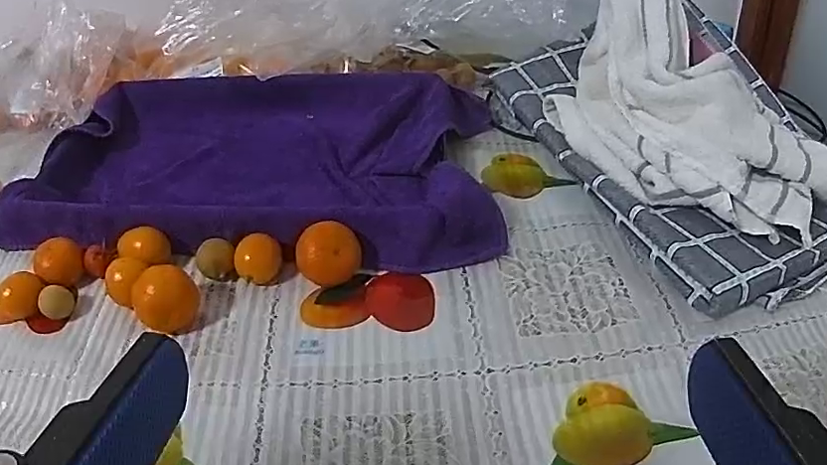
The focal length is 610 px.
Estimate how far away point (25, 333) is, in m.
0.333
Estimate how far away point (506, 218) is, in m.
0.444
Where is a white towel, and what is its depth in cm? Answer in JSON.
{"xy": [676, 130], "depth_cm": 41.6}
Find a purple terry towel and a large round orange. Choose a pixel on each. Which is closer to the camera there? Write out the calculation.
Purple terry towel: pixel (196, 161), depth ≈ 49.6 cm
Large round orange: pixel (328, 251), depth ≈ 37.3 cm
Compare the depths: 37.3 < 49.6
Closer to the camera: large round orange
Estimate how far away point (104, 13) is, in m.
0.585
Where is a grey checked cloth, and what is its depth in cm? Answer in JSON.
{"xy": [726, 269], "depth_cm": 35.2}
